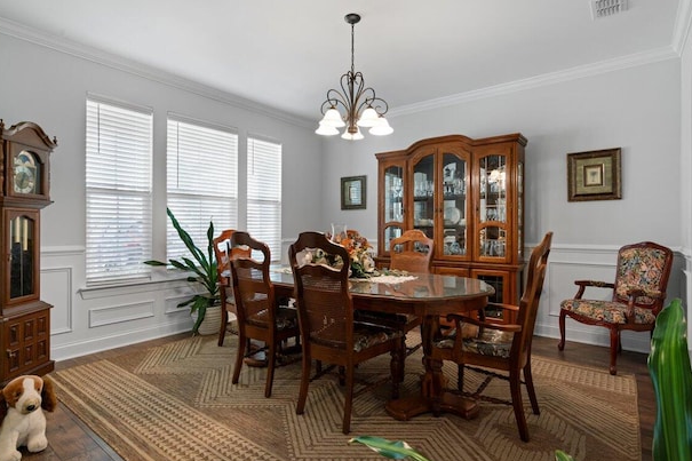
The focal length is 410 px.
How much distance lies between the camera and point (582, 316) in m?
3.29

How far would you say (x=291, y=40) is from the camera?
3291mm

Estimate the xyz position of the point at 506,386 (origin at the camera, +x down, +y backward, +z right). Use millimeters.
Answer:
(1069, -2848, 1101)

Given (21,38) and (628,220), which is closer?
(21,38)

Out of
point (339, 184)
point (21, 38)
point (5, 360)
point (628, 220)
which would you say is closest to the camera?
point (5, 360)

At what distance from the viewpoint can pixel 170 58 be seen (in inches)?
145

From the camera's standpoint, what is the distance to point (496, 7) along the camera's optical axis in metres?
2.78

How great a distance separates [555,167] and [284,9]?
2.92 m

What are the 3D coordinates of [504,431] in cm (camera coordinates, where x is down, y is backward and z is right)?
(108, -223, 85)

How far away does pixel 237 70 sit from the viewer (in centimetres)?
393

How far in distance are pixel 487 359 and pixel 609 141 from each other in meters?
2.75

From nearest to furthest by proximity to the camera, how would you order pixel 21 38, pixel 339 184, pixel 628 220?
pixel 21 38, pixel 628 220, pixel 339 184

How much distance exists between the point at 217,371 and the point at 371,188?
3.09m

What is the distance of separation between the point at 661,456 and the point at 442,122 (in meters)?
4.41

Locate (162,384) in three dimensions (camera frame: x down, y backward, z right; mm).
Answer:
(1081, -2919, -1283)

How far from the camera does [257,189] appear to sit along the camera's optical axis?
5.09 m

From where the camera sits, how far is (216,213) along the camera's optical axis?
4.61m

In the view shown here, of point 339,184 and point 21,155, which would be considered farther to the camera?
point 339,184

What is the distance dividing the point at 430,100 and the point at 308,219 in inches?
89.1

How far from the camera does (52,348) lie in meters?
3.37

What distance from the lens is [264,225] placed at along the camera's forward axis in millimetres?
5183

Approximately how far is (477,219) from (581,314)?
1.27 metres
